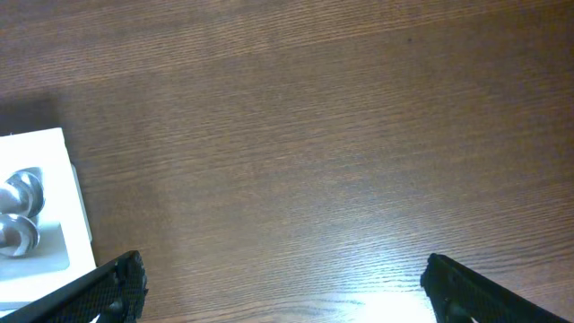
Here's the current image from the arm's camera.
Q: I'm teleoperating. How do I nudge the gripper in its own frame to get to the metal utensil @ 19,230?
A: 22.9 centimeters to the left, 8.7 centimeters down, 12.8 centimeters forward.
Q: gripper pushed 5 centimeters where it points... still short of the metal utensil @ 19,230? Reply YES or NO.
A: YES.
